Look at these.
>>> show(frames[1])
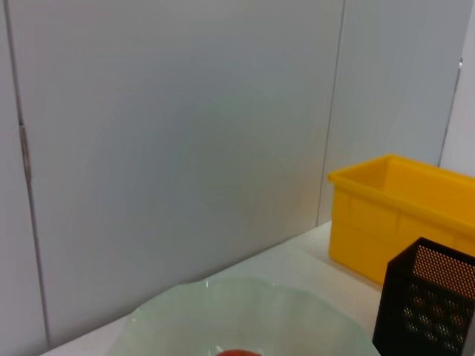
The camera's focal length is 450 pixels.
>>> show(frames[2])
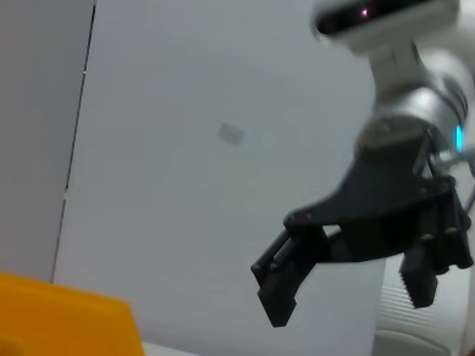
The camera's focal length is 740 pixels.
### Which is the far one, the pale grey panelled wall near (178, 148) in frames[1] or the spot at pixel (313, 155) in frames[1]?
the spot at pixel (313, 155) in frames[1]

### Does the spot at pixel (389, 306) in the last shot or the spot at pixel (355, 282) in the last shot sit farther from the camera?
the spot at pixel (389, 306) in the last shot

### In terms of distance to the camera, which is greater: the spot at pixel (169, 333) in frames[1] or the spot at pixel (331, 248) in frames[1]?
the spot at pixel (331, 248) in frames[1]

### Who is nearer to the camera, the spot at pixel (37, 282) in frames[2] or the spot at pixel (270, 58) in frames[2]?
the spot at pixel (37, 282) in frames[2]

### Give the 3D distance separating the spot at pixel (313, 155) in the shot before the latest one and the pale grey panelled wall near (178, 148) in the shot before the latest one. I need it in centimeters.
roughly 23.5 centimeters

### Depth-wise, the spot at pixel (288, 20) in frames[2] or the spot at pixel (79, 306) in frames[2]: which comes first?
the spot at pixel (79, 306) in frames[2]

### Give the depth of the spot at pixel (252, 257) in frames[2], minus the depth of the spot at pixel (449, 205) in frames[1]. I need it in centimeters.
31.6 centimeters

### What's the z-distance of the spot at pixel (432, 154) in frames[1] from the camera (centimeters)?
roughly 91.4 centimeters

